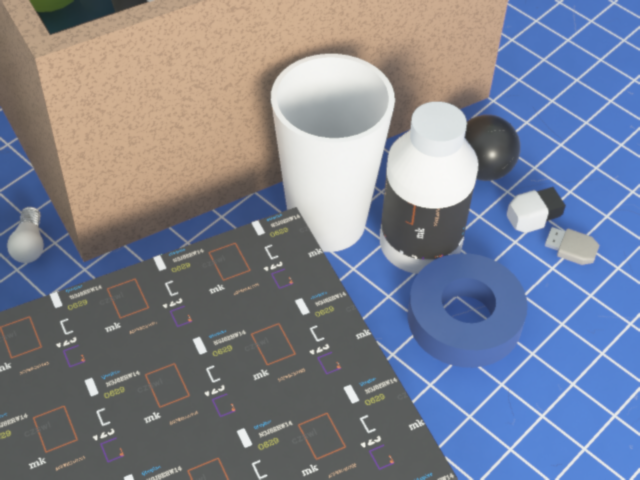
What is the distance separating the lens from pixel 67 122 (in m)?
0.61

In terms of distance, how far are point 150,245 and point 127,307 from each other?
0.10m

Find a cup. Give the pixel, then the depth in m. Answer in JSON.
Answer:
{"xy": [331, 165], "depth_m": 0.631}

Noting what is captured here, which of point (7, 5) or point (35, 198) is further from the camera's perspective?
point (35, 198)

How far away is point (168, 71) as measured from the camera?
2.025ft

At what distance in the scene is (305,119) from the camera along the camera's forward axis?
2.236ft

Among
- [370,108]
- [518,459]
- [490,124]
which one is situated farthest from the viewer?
[490,124]

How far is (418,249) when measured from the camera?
2.231 feet

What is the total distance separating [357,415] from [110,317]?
143 millimetres

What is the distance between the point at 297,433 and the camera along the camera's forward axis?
1.876 feet

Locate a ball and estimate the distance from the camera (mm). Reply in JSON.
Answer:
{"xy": [493, 145], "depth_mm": 714}

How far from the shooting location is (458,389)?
0.65 meters

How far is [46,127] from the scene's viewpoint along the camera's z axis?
0.62 meters

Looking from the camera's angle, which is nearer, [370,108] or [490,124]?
[370,108]

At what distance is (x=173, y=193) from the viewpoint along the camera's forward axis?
69.5 cm

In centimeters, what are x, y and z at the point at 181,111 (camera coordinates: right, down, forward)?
(-7.8, -7.3, 64.5)

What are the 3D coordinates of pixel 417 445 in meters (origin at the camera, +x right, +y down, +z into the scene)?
(0.049, 0.102, 0.569)

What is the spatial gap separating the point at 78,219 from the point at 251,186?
0.12 metres

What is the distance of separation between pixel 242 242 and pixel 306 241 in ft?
0.12
